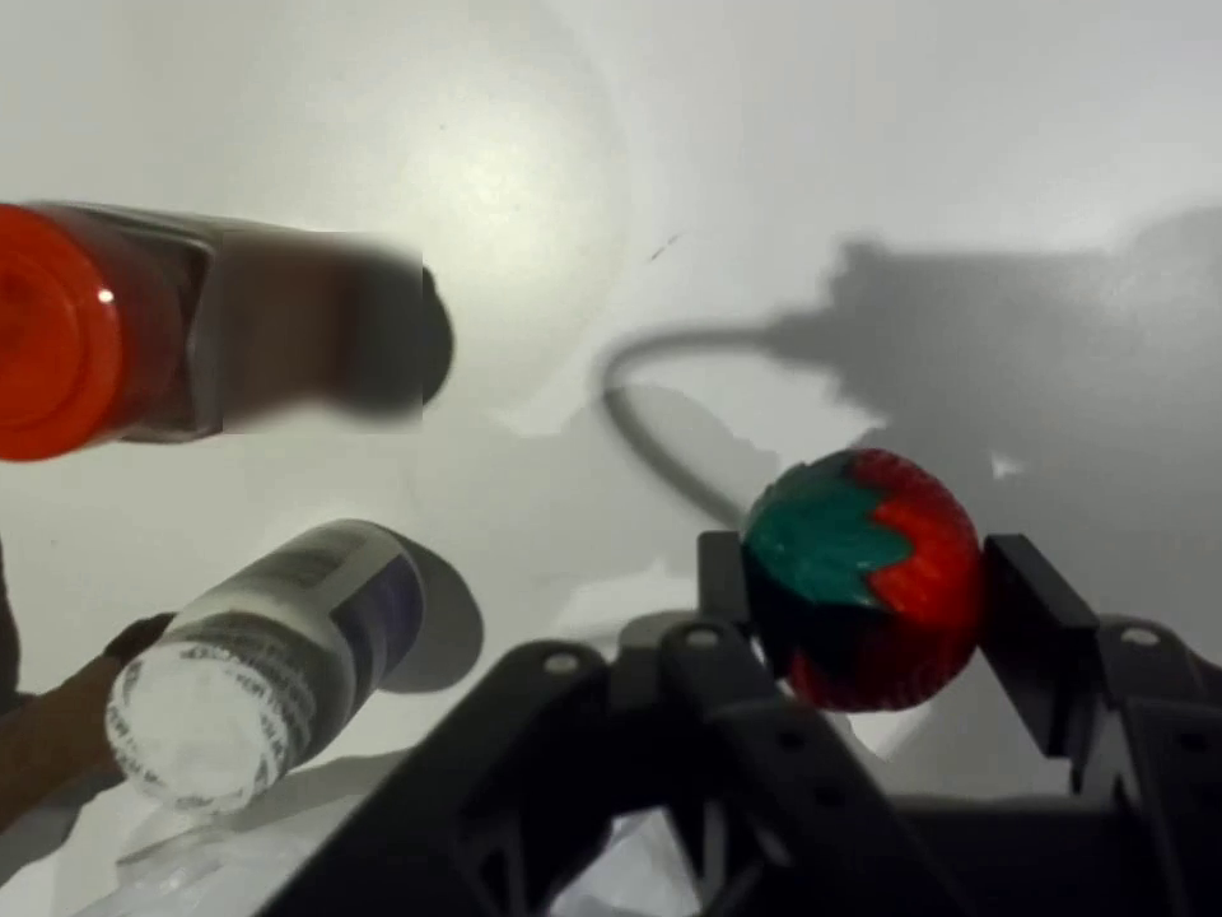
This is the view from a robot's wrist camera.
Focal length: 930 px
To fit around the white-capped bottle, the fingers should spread 1.8 inches.
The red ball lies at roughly 6.0 inches from the camera.
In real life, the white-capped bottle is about 3.4 inches long.
